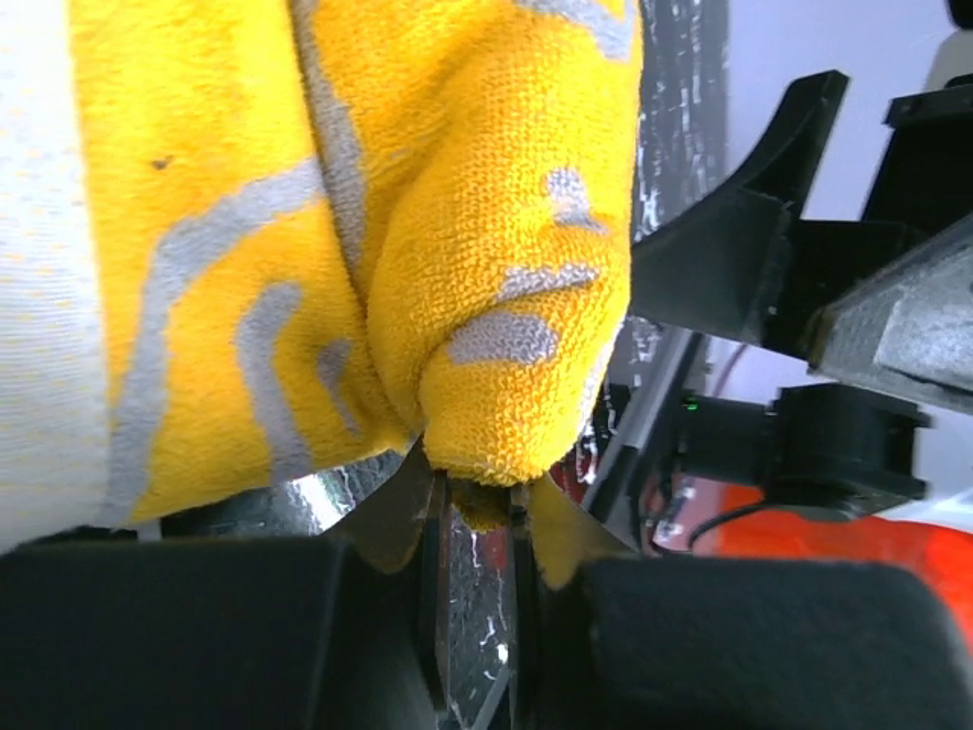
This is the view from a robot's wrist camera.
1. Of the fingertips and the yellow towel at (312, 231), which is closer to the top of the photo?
The yellow towel at (312, 231) is closer to the top edge than the fingertips.
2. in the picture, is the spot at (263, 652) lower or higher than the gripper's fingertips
The spot at (263, 652) is lower in the picture.
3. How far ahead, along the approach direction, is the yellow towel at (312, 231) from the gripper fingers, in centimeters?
About 1.0 centimeters, forward only.
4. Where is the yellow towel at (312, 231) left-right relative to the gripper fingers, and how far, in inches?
It comes to 1.2 inches left.
